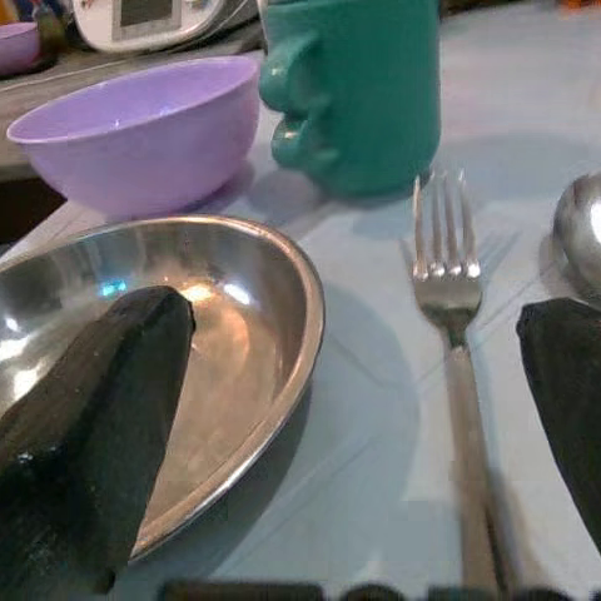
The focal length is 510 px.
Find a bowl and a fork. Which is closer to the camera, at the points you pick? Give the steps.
Bowl: pixel (139, 144), depth ≈ 23.2 cm
Fork: pixel (448, 291), depth ≈ 17.7 cm
Comparison: 17.7 < 23.2
Closer to the camera: fork
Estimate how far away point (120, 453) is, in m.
0.07
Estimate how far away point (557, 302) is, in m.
0.10
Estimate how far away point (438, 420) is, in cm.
14.3
